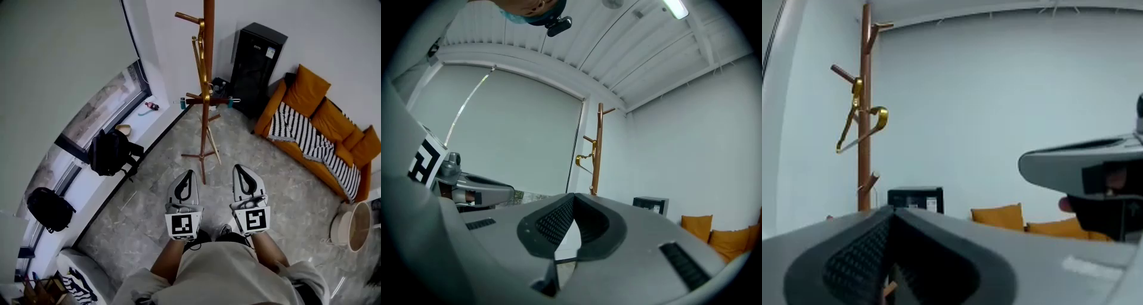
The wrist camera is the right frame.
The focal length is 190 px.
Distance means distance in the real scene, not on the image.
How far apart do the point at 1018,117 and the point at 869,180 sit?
1.603 meters

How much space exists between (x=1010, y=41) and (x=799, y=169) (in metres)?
2.124

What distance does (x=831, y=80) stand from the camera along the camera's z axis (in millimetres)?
1081

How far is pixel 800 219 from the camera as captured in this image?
0.783 metres

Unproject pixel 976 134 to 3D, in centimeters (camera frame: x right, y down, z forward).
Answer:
(21.3, -15.2, 174.9)

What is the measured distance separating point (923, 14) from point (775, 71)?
1.603m

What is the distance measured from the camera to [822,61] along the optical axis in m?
0.966

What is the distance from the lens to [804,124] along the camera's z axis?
0.823 metres

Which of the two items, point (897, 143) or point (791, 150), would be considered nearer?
point (791, 150)

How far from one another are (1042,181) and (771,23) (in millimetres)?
1492

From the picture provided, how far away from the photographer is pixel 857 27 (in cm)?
153.2

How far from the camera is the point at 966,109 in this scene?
1767 mm

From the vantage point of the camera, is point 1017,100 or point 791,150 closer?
point 791,150

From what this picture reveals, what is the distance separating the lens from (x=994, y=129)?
1.750 metres

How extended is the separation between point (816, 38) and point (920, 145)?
1.240 m

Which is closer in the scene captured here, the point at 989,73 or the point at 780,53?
the point at 780,53

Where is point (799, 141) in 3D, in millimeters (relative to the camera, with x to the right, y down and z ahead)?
(-786, -31, 788)

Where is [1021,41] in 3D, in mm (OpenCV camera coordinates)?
(771, -1077, 1806)

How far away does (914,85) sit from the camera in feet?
5.871

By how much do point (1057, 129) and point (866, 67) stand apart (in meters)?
1.738

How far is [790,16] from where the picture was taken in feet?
2.354
